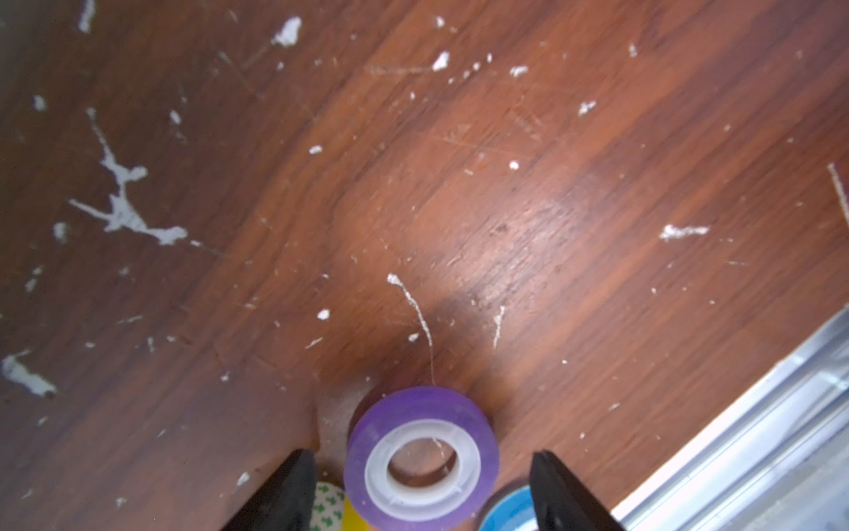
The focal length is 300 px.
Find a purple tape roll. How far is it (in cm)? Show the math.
Location: (420, 412)
Opposite edges: (346, 458), (498, 458)
Apparent size = 498 - 346 = 152 px
True size ~ 5.2 cm
Distance = focal length * true size / apparent size = 300 * 5.2 / 152 = 10.3 cm
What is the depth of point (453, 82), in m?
0.080
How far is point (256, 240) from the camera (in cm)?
8.3
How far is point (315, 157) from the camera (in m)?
0.080
